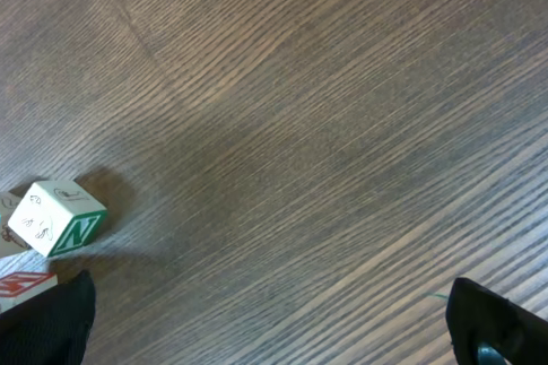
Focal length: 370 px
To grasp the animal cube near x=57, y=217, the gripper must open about 43 mm.
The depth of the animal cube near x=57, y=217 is 189 mm.
